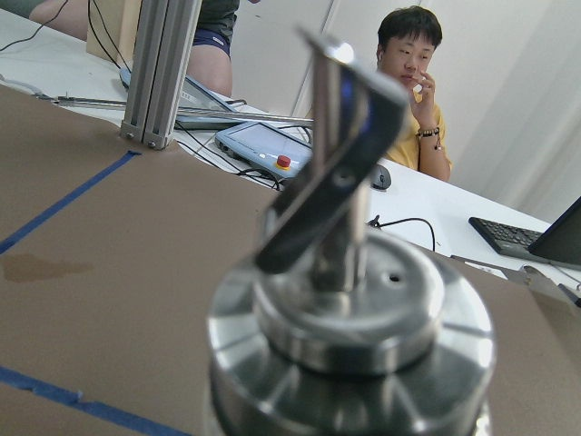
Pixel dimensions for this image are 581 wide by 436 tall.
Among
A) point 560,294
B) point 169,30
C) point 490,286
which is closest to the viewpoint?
point 169,30

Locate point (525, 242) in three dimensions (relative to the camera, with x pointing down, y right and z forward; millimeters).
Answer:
(66, 580, 1042)

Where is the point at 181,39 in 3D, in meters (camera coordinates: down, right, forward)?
(-0.218, -0.136, 0.518)

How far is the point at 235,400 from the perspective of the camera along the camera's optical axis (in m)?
0.115

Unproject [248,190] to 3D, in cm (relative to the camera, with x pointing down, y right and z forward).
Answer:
(-3.8, -6.2, 59.9)

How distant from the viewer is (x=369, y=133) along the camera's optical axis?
4.25 inches

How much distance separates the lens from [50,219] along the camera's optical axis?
40.7 centimetres

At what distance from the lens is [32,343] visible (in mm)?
294

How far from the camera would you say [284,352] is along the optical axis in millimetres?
120

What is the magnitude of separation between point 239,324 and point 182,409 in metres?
0.200

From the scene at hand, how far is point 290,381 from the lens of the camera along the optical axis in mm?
115

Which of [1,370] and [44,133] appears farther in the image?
[44,133]

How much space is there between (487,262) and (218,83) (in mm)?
949

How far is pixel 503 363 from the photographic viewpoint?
0.465m

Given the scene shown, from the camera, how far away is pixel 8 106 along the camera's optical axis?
56.4 centimetres

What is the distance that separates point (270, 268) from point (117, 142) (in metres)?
0.515

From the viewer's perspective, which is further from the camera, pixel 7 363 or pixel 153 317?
pixel 153 317

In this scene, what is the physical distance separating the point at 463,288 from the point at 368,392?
5.0 centimetres

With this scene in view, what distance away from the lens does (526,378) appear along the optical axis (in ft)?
1.502

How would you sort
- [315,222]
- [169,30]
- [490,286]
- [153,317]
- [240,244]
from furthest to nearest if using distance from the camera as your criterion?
[490,286], [169,30], [240,244], [153,317], [315,222]

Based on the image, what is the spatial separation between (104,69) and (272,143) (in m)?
0.509

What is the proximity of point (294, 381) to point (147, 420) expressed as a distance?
0.688 ft
